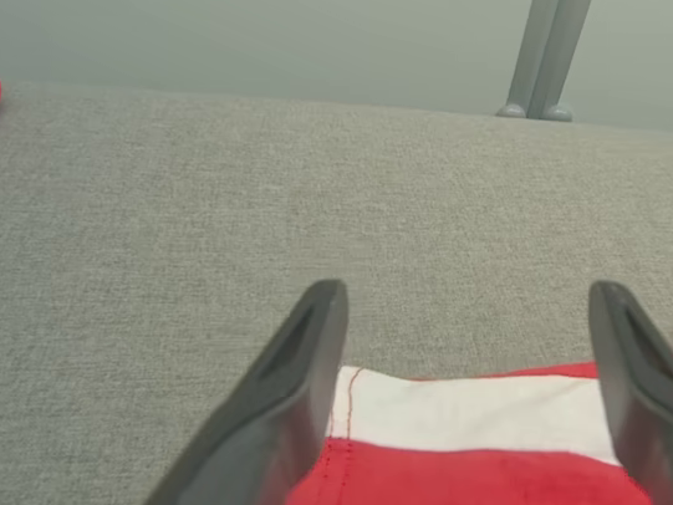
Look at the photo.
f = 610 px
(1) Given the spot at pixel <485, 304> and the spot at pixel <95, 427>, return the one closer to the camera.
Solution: spot at pixel <95, 427>
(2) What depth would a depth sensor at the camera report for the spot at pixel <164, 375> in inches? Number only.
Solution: 8.7
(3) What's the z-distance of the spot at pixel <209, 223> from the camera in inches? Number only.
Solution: 11.2
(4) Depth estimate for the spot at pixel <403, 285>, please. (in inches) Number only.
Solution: 10.2
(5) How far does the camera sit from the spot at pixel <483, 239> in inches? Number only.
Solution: 11.3
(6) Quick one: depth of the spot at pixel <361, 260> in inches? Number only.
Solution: 10.6
